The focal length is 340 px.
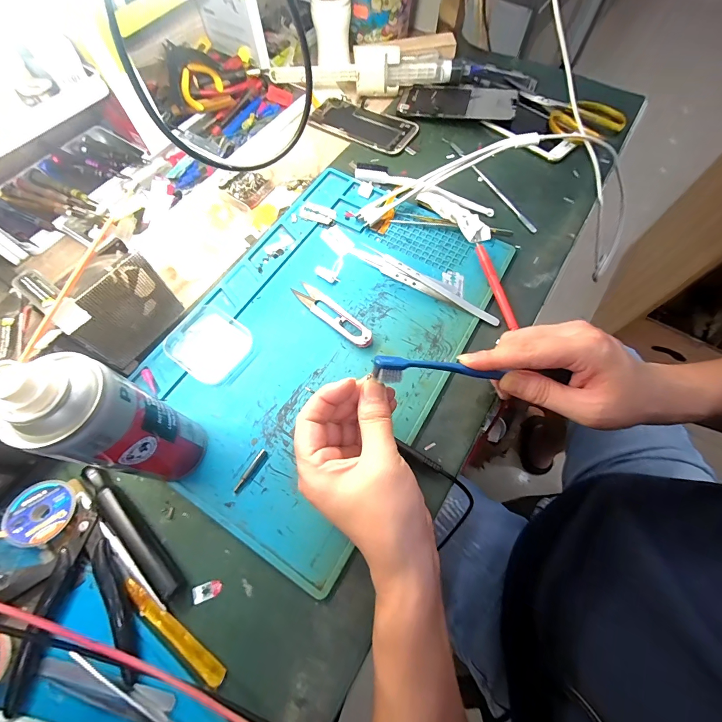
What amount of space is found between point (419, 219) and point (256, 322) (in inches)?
8.51

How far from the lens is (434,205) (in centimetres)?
39.2

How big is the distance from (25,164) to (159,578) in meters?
0.503

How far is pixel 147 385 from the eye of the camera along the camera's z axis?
30.8cm

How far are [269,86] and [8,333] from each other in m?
0.459

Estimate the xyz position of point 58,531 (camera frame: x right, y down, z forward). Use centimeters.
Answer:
(-22.4, 12.7, 25.4)

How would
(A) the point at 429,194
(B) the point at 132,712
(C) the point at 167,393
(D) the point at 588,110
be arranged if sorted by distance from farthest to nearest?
(D) the point at 588,110
(A) the point at 429,194
(C) the point at 167,393
(B) the point at 132,712

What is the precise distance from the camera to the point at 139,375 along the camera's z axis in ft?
1.019

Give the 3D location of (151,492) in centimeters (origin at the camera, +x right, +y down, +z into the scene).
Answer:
(-16.9, 10.6, 27.5)

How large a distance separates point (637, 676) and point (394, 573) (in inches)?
5.45

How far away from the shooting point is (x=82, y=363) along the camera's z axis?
0.594 feet

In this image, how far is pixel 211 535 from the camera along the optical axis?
26.4 cm

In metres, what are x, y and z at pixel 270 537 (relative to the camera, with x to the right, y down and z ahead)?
(-0.069, 0.135, 0.261)

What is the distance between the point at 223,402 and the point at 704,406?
1.243 ft

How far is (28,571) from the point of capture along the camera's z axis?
0.249 metres

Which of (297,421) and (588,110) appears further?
(588,110)

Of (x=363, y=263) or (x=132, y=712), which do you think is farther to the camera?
(x=363, y=263)

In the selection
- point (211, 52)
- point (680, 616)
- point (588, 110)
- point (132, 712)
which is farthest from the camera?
point (211, 52)

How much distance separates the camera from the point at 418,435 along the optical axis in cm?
29.6

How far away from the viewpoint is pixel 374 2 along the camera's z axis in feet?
1.565

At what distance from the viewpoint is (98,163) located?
0.409 m

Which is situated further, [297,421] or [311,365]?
[311,365]

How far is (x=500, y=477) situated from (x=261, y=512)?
3.004 ft
